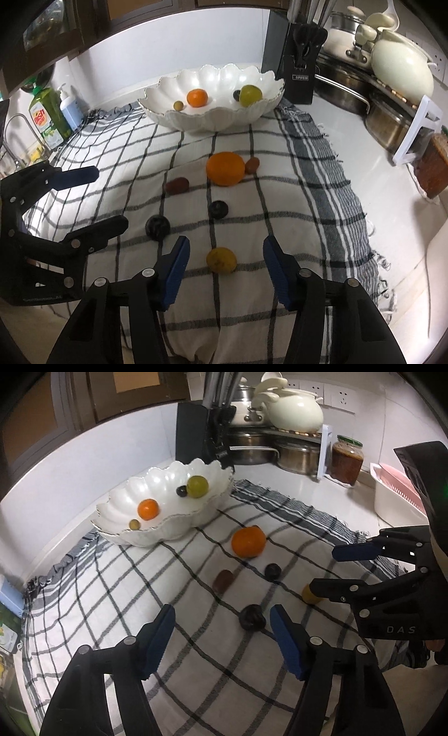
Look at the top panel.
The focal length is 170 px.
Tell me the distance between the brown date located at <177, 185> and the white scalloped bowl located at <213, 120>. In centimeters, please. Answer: approximately 10.0 centimeters
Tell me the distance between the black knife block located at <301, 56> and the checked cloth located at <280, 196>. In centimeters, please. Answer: approximately 29.7 centimeters
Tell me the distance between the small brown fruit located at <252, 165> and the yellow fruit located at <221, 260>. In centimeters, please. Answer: approximately 12.6 centimeters
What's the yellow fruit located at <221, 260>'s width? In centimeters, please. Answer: approximately 2.8 centimeters
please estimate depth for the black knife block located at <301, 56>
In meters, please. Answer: approximately 0.244 meters
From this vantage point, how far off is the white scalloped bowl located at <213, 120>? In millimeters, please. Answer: approximately 222 millimeters
